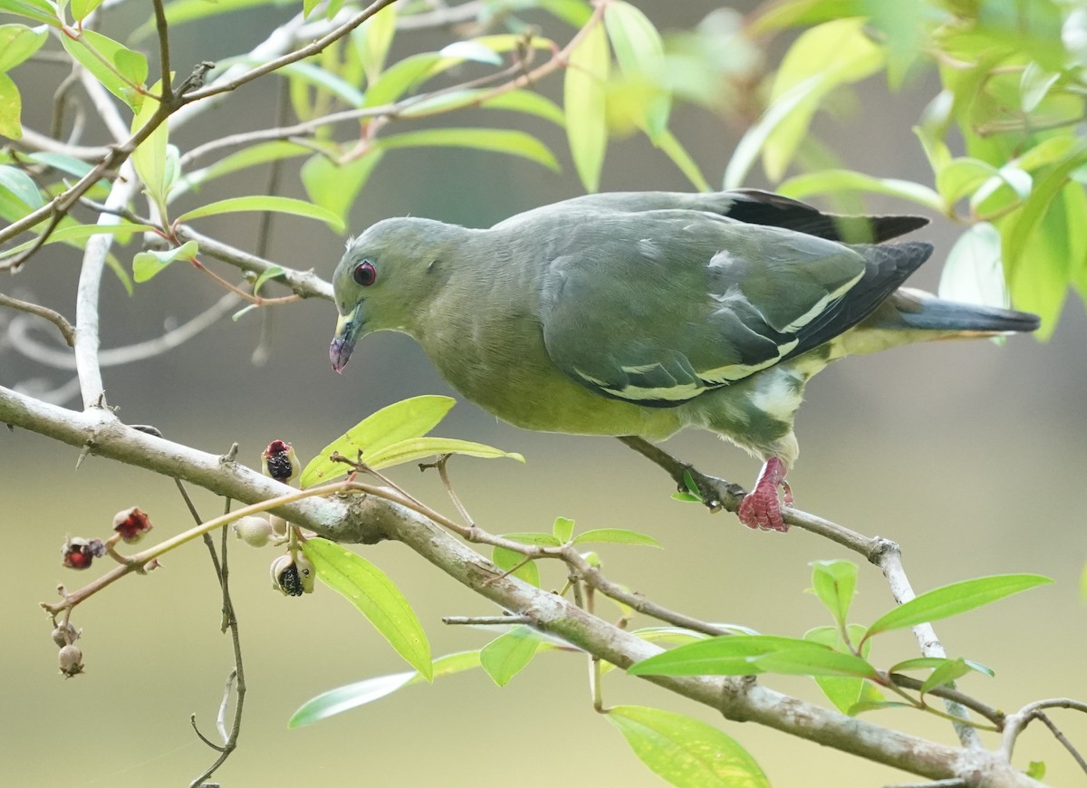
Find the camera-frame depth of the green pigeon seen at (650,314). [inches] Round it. roughly 25 inches
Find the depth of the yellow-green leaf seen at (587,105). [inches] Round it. roughly 24 inches
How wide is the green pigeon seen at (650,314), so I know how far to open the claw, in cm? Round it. roughly 10 centimetres
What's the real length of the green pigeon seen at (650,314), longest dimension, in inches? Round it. roughly 12 inches
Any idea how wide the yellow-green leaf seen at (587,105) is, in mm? roughly 17 millimetres
